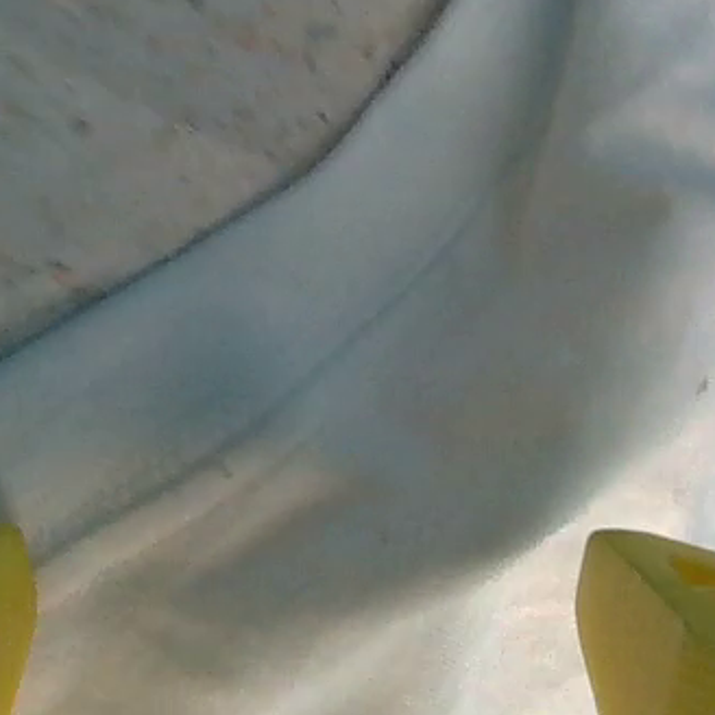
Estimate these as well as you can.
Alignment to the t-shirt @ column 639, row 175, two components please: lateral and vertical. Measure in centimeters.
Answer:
right: 5.3 cm, then up: 2.4 cm
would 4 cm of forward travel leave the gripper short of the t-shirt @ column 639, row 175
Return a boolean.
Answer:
true
